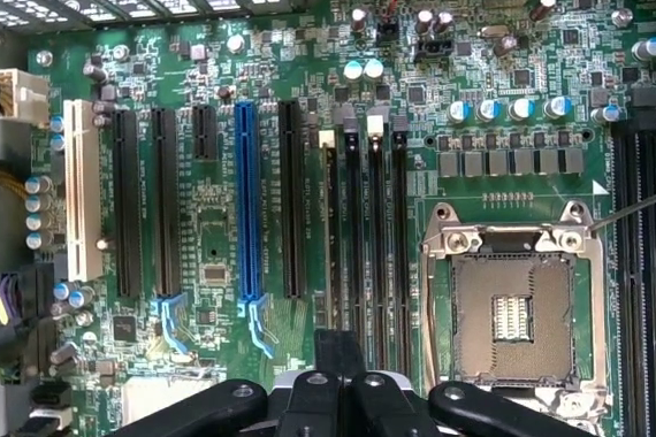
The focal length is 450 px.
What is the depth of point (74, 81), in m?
0.228
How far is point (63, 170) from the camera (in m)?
0.224
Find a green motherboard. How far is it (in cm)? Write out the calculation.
Location: (155, 339)
Edge pixels: (100, 187), (611, 186)
Apparent size = sqrt((611 - 100)**2 + (187 - 186)**2) = 511 px
Physical size ~ 23.6 cm
Depth = focal length * physical size / apparent size = 450 * 23.6 / 511 = 20.8 cm
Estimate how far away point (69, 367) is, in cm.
22.6
